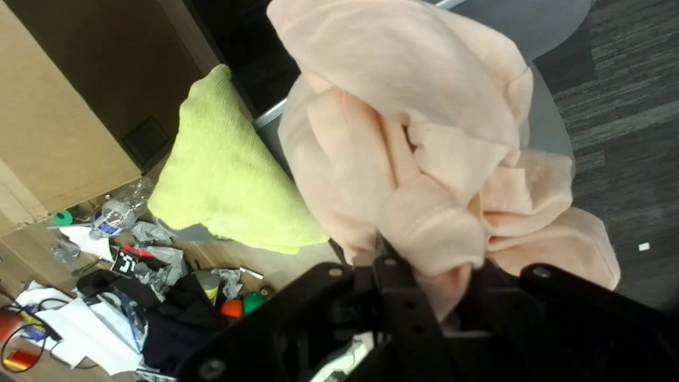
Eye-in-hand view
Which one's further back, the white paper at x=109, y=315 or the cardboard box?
white paper
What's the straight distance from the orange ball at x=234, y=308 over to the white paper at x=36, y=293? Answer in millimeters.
542
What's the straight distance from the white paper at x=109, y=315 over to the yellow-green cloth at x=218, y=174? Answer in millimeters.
873
